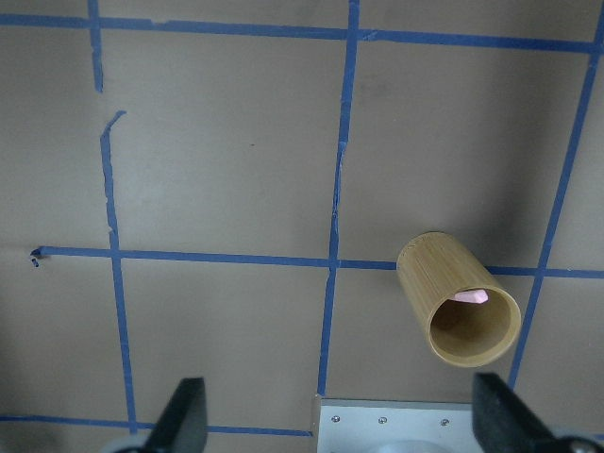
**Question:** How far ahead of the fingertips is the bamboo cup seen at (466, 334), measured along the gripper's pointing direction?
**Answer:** 255 millimetres

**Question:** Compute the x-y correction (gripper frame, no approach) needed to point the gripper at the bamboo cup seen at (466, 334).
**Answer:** right by 144 millimetres / down by 75 millimetres

